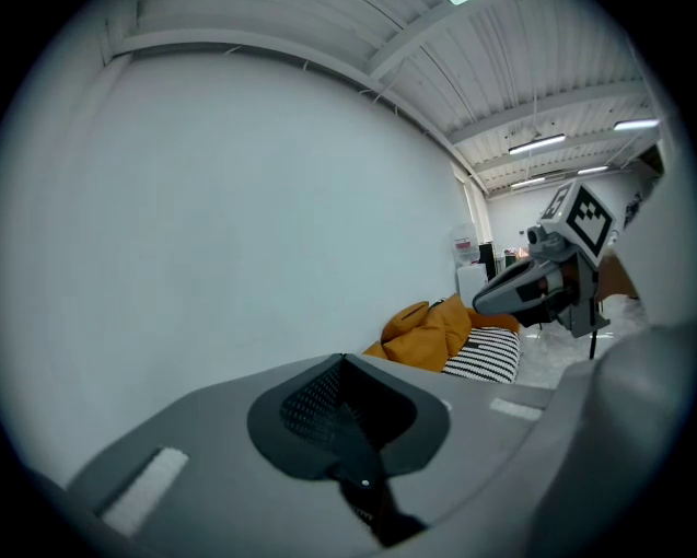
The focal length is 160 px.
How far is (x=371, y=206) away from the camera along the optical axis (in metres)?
1.02

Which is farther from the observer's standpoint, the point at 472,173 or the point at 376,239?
the point at 472,173

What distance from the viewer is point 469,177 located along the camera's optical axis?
3499mm

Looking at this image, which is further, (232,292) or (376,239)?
(376,239)

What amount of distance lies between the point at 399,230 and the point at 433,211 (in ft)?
2.54

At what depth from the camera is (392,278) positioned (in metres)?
1.07

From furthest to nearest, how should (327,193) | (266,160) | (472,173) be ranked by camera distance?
(472,173) > (327,193) > (266,160)

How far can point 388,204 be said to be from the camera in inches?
44.67

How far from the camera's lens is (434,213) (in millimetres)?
1602

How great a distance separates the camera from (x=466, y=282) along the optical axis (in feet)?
5.51

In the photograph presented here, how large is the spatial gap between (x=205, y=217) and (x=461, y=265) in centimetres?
233.4

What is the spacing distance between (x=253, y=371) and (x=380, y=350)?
56.8cm

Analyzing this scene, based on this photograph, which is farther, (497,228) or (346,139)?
(497,228)

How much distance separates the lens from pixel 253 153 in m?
0.60

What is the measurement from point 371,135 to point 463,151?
3.13 meters

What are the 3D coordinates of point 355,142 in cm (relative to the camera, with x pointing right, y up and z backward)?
(4.8, 99.1, -99.7)

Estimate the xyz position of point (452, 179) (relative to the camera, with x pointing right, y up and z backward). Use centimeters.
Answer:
(176.5, 168.0, -228.3)

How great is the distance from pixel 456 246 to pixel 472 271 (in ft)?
1.14

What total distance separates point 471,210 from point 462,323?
12.871ft

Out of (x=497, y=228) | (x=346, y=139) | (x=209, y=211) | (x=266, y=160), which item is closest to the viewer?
(x=209, y=211)

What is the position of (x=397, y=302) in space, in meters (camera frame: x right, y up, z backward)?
(0.332, -0.160, -1.085)

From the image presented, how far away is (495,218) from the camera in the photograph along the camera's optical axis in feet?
15.42

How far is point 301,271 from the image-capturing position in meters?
0.72
